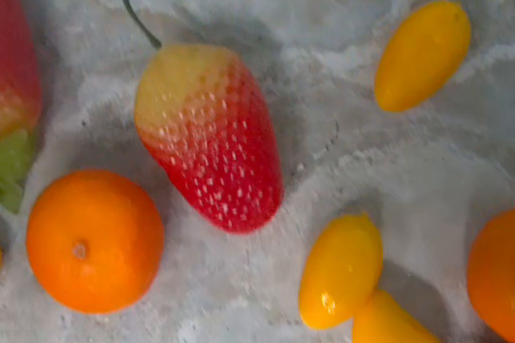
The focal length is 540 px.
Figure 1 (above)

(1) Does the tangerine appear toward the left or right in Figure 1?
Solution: left
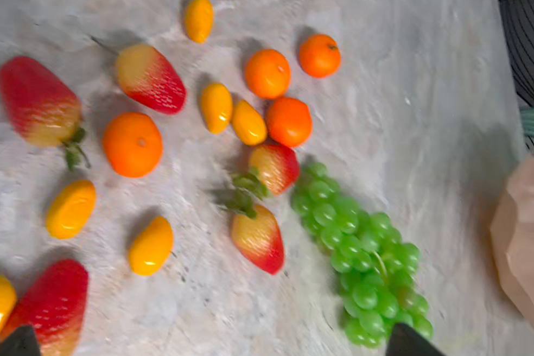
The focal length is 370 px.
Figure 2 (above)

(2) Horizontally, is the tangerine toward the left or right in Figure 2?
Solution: left
